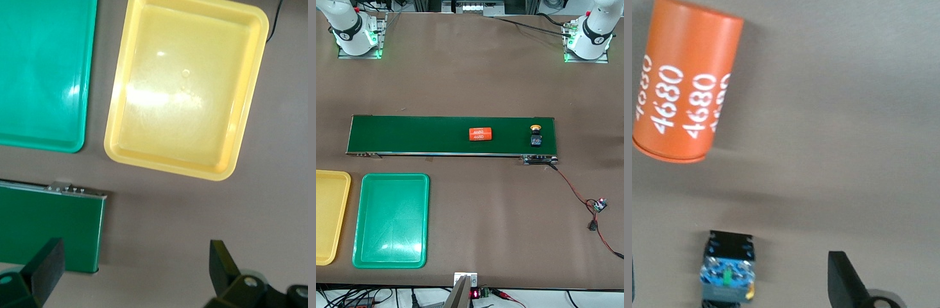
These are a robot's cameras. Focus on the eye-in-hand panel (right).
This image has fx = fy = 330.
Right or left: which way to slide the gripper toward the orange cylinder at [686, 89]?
Left

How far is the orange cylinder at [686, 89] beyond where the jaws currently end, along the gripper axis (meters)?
0.007 meters

